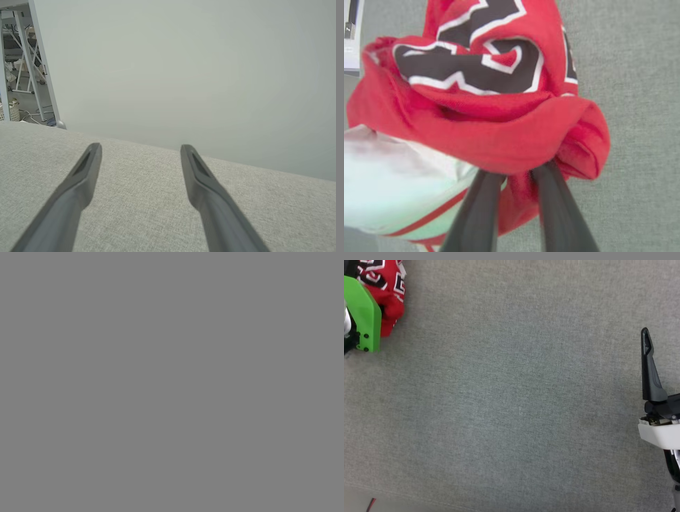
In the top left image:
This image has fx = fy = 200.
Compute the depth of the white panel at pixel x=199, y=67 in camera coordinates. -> 48.5 centimetres.
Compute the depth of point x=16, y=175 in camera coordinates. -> 23.3 centimetres.
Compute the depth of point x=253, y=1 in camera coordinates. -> 40.4 centimetres.
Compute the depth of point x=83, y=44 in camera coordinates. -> 55.4 centimetres.
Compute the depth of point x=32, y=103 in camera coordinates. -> 170.5 centimetres.
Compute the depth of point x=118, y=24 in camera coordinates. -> 49.8 centimetres.
